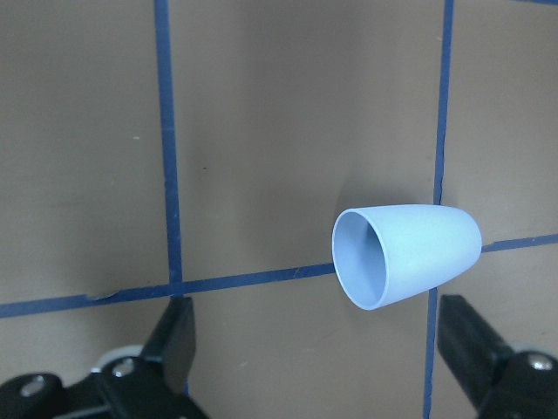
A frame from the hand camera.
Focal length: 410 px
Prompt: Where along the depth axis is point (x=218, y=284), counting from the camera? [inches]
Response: 12.9 inches

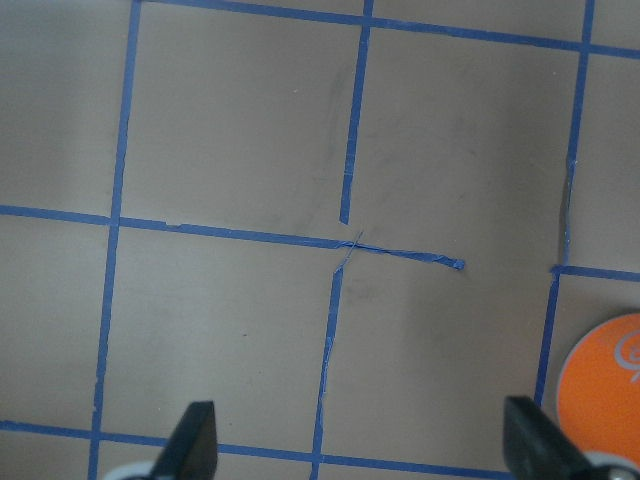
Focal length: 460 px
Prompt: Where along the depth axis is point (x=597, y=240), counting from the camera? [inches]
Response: 19.8 inches

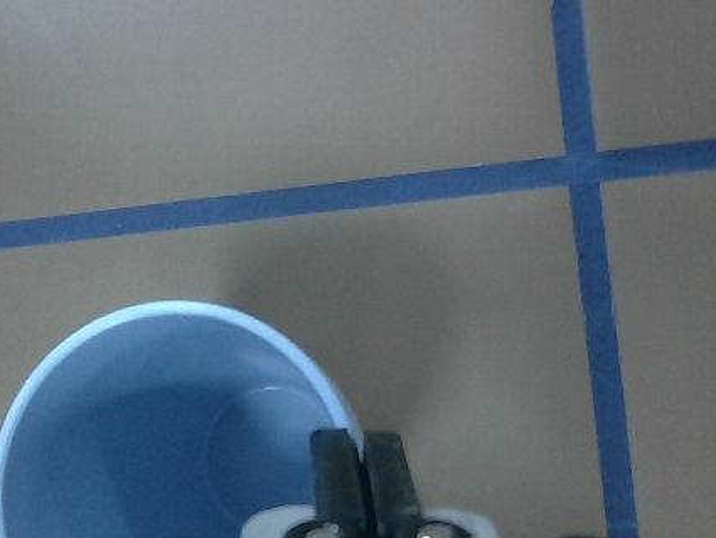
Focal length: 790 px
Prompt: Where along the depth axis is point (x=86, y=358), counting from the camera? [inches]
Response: 7.3 inches

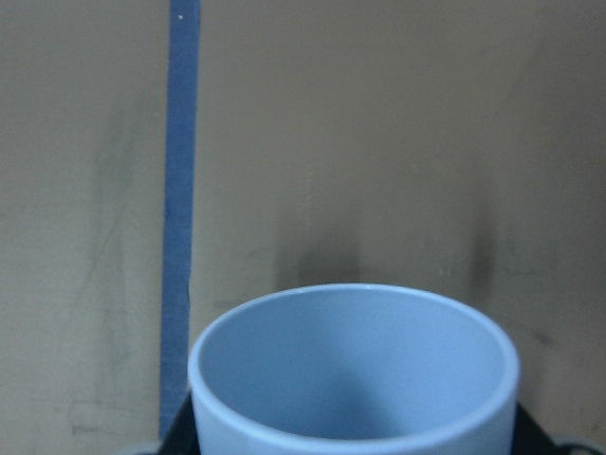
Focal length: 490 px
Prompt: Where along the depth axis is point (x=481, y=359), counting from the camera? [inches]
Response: 5.5 inches

